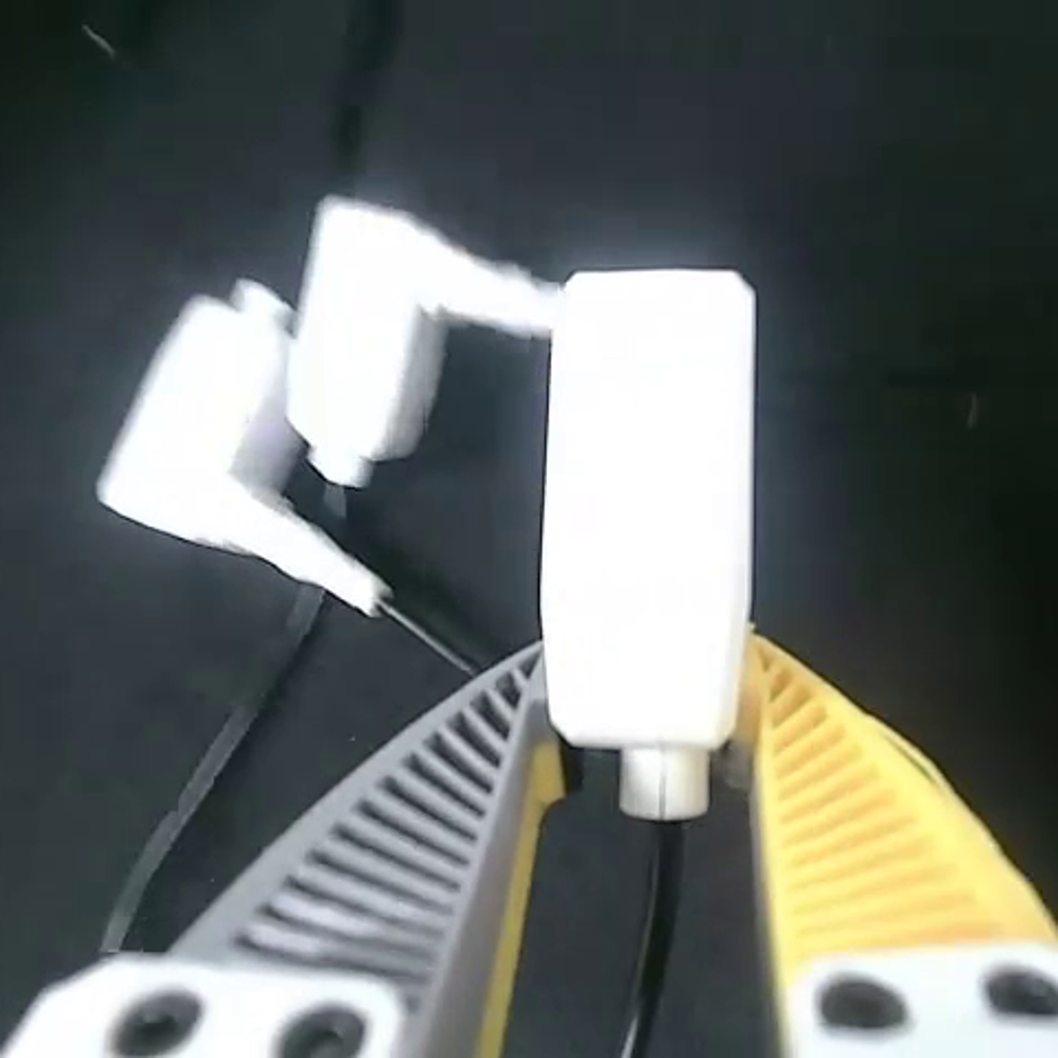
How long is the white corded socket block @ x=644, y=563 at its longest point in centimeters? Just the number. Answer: 6.2
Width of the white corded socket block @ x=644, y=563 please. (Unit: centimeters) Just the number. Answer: 2.3
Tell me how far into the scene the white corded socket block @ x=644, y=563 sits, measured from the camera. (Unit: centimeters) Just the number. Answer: 10.7
